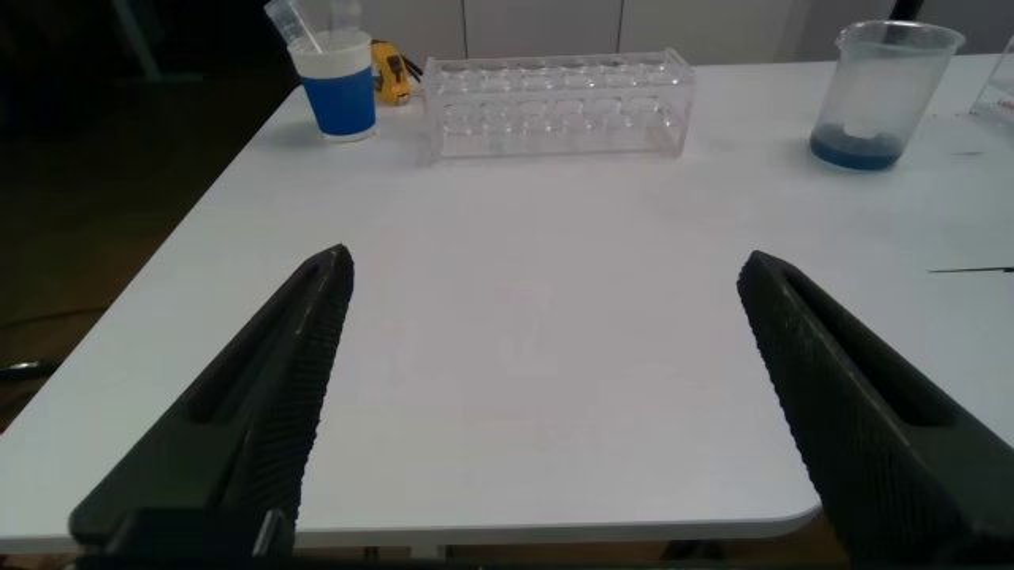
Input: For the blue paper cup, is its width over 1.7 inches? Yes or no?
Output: Yes
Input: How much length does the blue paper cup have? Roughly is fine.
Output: ~4 inches
